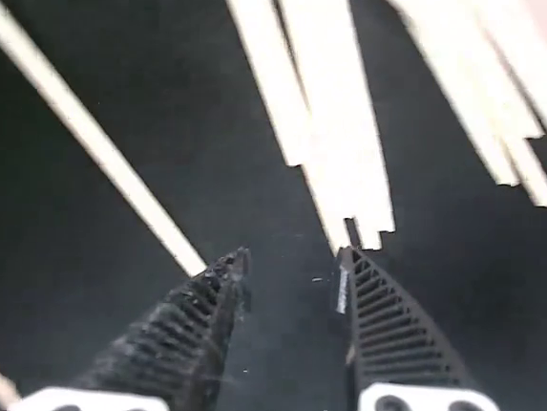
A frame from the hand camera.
**Question:** If I'm looking through this camera, how far away is point (221,171)?
[1] 6 centimetres [2] 13 centimetres [3] 18 centimetres [4] 9 centimetres
**Answer:** 3

**Question:** Has point (371,144) got more than 40 centimetres of space between it and the camera?
[1] No [2] Yes
**Answer:** 1

**Question:** What's the distance to point (481,252) from the camera position?
[1] 20 centimetres [2] 30 centimetres
**Answer:** 1

